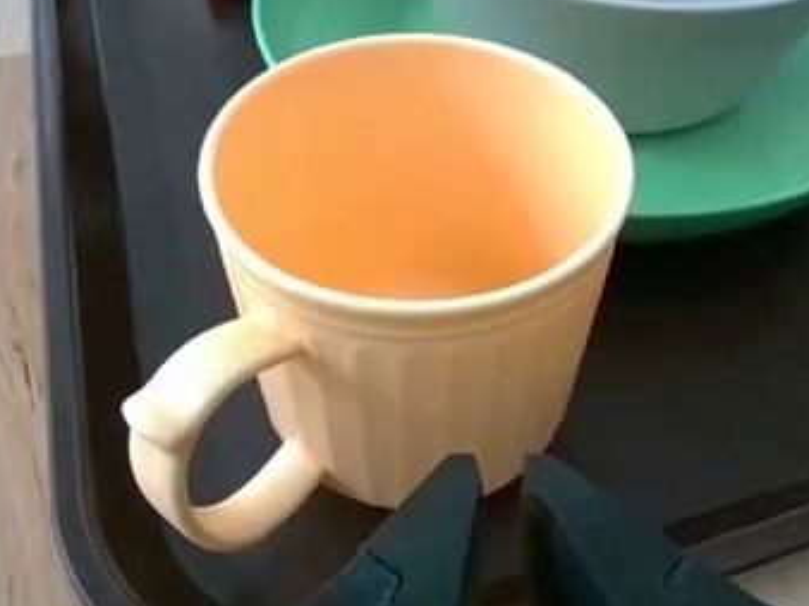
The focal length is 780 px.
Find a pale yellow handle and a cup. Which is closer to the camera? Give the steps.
Pale yellow handle: pixel (223, 358), depth: about 14.0 cm
Cup: pixel (415, 159), depth: about 19.9 cm
Compare the depths: 14.0 < 19.9
Answer: pale yellow handle
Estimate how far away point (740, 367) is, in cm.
24.0
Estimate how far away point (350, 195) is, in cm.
20.0
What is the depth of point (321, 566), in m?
0.200
